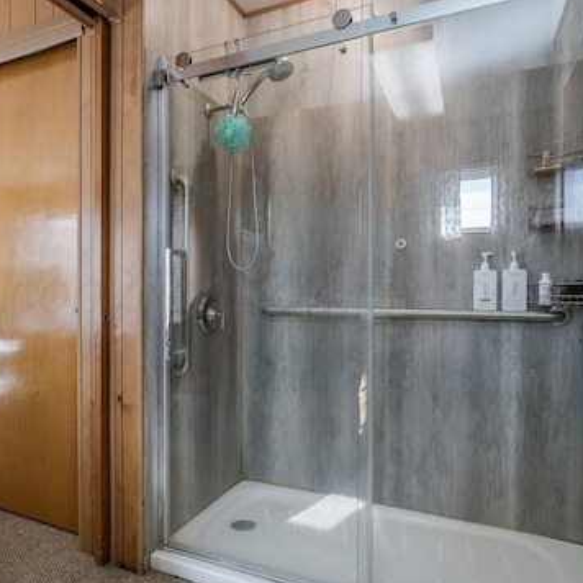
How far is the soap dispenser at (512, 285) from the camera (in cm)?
185.8
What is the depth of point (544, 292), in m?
1.799
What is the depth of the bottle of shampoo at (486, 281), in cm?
190.7
